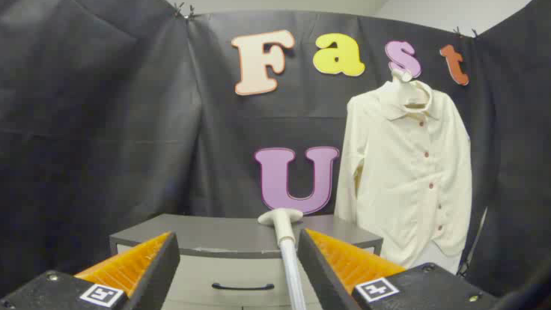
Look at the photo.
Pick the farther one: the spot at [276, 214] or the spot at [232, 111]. the spot at [232, 111]
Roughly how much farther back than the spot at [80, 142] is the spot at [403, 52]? 0.565 m
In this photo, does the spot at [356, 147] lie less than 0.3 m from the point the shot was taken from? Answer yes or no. no
